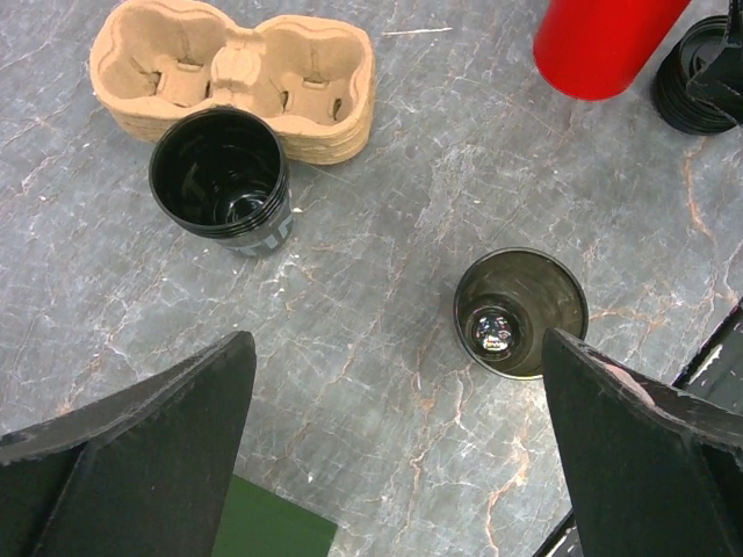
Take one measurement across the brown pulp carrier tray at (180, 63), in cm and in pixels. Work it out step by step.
Real size ≈ 21.6 cm
Edges: (89, 59), (373, 98)
Size in the image = √((373 - 89)² + (98 - 59)²) = 287 px
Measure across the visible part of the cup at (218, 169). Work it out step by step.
Real size ≈ 9.5 cm
Edges: (212, 109), (226, 246)
Size in the image = √((226 - 212)² + (246 - 109)²) = 138 px
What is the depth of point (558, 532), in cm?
38.3
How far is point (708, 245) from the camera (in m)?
0.45
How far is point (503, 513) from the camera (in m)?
0.38
